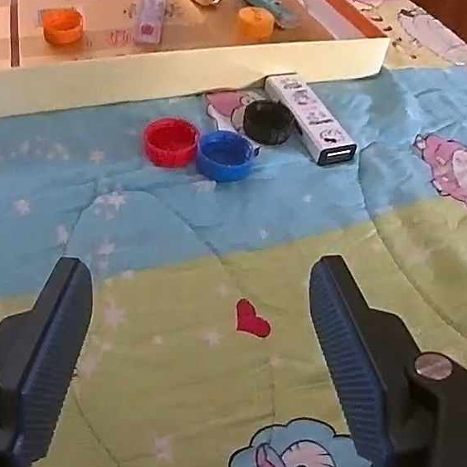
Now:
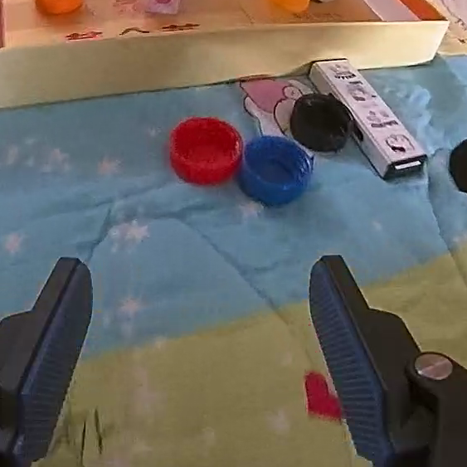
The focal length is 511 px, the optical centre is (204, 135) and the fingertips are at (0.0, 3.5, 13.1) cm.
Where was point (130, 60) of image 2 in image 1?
[119, 78]
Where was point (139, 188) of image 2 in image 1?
[120, 170]
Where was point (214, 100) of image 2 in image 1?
[183, 107]
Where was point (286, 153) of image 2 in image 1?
[236, 144]
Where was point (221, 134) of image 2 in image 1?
[184, 130]
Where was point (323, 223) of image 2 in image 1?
[262, 196]
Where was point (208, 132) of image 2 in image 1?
[174, 129]
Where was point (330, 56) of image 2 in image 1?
[282, 72]
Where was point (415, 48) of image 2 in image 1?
[360, 63]
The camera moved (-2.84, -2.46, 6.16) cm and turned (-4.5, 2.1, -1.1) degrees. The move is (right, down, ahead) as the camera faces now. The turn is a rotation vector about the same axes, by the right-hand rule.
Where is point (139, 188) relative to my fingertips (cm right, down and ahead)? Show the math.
In image 1: (120, 170)
Lens distortion: small
Without the rotation = (120, 170) rotated by (4.5, -2.1, 1.1) degrees = (101, 128)
Disparity in y = 128 - 188 = -60 px
Pixels from centre = 128 - 135 = -7 px
Depth = (focal length * move down - pixels from centre * move ahead) / disparity = (511 * (-2.46) - (-7) * 6.16) / (-60) = (-1257.06 - (-43.12)) / (-60) = -1213.94 / (-60) = 20.2 cm
Right of the camera = (x - centre x) * depth / focal length = (139 - 204) * 20.2 / 511 = -2.6 cm
Down from the camera = (y - centre y) * depth / focal length = (188 - 135) * 20.2 / 511 = 2.1 cm
Offset = (right, down, depth) - fingertips = (-2.6, 2.1, 20.2) - (0.0, 3.5, 13.1) = (-2.6, -1.4, 7.1) cm
Would closing now pinch that exact spot? no
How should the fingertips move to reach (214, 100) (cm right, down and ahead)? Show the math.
In image 1: (183, 107)
Lens distortion: small
Without the rotation = (183, 107) rotated by (4.5, -2.1, 1.1) degrees = (165, 66)
Disparity in x = 165 - 214 = -49 px
Pixels from centre = 165 - 204 = -39 px
Depth = (focal length * move right - pixels from centre * move ahead) / disparity = (511 * (-2.84) - (-39) * 6.16) / (-49) = (-1451.24 - (-240.24)) / (-49) = -1211 / (-49) = 24.7 cm
Right of the camera = (x - centre x) * depth / focal length = (214 - 204) * 24.7 / 511 = 0.5 cm
Down from the camera = (y - centre y) * depth / focal length = (100 - 135) * 24.7 / 511 = -1.7 cm
Offset = (right, down, depth) - fingertips = (0.5, -1.7, 24.7) - (0.0, 3.5, 13.1) = (0.5, -5.2, 11.6) cm
Would closing now pinch that exact spot? no
